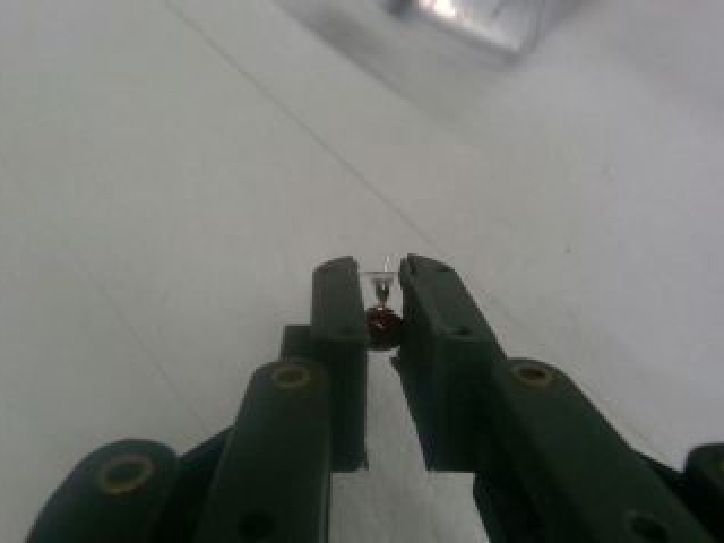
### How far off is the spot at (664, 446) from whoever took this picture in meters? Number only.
0.142

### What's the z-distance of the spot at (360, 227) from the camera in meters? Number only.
0.167

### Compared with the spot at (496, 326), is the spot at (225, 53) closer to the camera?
Nope

